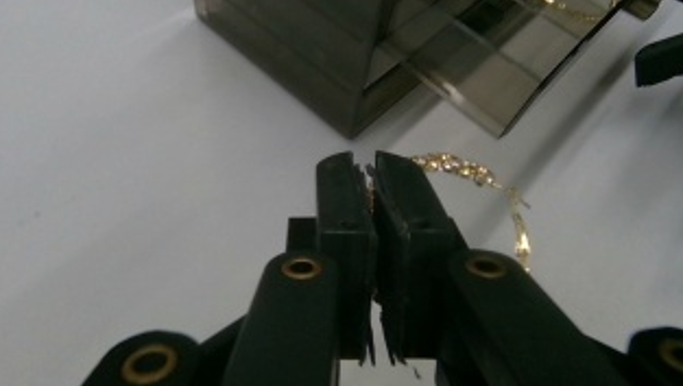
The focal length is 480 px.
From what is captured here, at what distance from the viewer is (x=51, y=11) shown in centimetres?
28.0

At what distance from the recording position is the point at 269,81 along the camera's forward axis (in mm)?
274

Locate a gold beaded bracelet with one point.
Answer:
(478, 190)

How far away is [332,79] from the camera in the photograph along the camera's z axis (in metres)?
0.232

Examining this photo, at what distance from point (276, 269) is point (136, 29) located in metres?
0.266

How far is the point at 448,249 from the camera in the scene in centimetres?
7.9

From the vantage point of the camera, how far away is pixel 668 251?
0.253m

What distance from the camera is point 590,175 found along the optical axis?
0.272m

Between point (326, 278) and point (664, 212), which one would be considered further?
point (664, 212)

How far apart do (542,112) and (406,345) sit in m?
0.248

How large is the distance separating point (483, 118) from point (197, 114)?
0.501 feet

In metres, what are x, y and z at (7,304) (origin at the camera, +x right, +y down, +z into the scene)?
(-0.141, 0.047, 0.194)

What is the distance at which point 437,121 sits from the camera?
27.7 centimetres

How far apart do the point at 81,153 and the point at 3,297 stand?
3.00 inches

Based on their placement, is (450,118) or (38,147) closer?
(38,147)

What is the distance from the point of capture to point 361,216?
8.3cm

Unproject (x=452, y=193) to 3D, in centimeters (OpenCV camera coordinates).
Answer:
(5.8, 0.0, 25.3)
